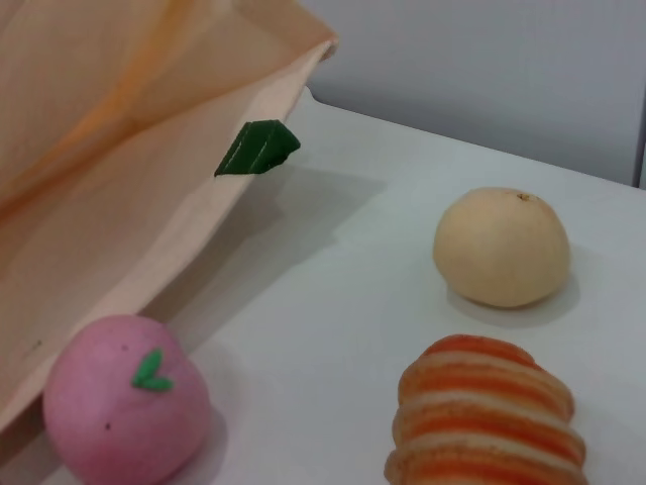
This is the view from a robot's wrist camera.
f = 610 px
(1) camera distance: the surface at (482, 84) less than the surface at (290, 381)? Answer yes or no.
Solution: no
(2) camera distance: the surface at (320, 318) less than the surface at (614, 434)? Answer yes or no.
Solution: no
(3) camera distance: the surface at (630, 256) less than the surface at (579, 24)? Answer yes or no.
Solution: yes
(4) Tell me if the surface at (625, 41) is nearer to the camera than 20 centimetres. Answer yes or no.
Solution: no
